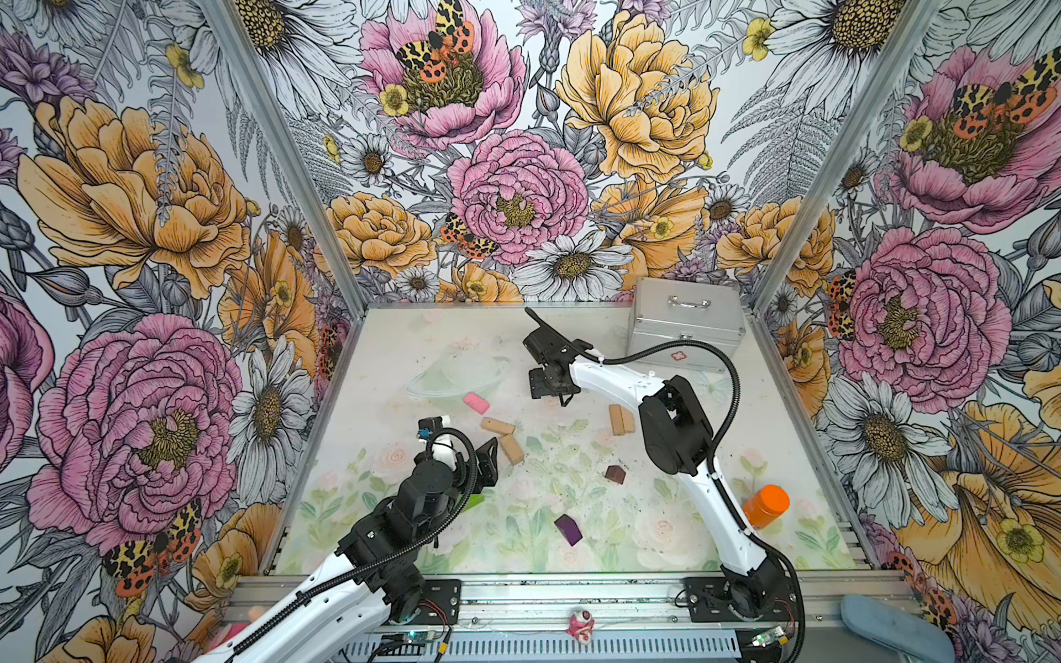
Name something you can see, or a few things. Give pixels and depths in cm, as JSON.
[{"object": "pink wood block", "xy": [479, 404], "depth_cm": 101.4}, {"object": "grey blue cushion pad", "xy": [883, 624], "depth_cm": 71.0}, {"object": "dark brown wood block", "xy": [614, 473], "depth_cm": 89.8}, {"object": "purple wood block", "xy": [568, 527], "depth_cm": 83.0}]
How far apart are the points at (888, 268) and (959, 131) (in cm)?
24.1
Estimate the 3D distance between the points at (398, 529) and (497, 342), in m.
0.626
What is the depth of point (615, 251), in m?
1.136
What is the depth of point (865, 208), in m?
0.874
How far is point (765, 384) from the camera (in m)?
1.078
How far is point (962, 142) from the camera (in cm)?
67.3
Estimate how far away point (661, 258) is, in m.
1.153
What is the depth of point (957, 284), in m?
0.681
